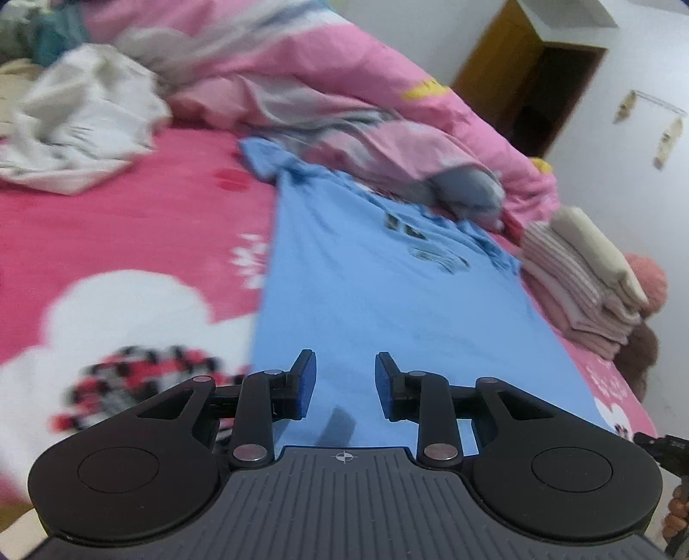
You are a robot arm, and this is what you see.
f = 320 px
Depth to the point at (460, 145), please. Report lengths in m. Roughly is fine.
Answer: 0.61 m
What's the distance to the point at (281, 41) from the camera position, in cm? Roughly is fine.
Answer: 40 cm
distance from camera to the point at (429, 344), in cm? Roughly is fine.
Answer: 28 cm
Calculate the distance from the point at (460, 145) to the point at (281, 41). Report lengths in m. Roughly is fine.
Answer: 0.41 m
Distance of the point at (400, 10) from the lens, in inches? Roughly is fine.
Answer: 74 in
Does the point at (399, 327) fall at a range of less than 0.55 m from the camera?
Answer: yes
